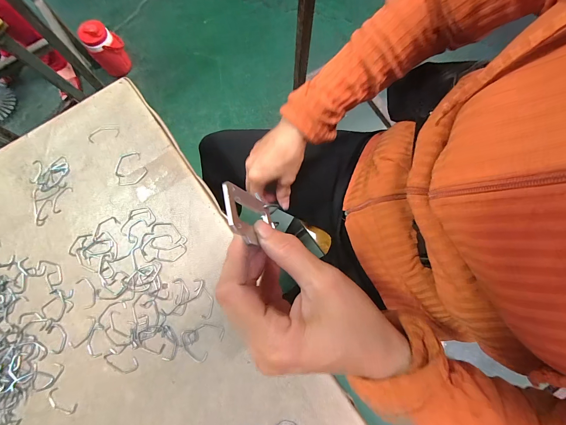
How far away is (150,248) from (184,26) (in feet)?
4.897

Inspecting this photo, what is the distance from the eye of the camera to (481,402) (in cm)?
18.0

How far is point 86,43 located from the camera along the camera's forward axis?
112.5cm

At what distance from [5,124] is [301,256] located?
175.7cm

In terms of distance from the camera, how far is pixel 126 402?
0.310 metres

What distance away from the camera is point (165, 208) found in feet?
1.171

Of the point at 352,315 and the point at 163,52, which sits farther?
the point at 163,52

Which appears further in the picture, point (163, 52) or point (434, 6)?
point (163, 52)

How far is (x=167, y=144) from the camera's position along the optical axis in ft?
1.236

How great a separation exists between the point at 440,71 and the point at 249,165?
273 mm

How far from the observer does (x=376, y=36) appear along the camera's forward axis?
0.281m

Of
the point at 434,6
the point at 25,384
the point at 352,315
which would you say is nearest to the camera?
the point at 352,315

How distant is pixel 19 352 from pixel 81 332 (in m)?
0.073

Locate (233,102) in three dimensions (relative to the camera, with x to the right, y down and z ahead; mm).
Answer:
(-245, -546, 1339)

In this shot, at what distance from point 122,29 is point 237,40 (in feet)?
1.843

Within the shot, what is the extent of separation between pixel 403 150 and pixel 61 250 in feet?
1.460

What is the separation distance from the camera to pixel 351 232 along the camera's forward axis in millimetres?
355

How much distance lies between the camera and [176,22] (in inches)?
54.62

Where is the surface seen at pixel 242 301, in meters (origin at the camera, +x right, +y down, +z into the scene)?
(-0.021, 0.046, 0.137)

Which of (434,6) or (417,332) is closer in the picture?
(417,332)

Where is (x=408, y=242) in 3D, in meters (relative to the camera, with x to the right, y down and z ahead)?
(0.137, 0.033, 0.294)

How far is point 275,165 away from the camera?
1.069 ft

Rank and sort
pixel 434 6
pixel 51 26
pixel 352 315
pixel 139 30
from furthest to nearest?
pixel 139 30, pixel 51 26, pixel 434 6, pixel 352 315
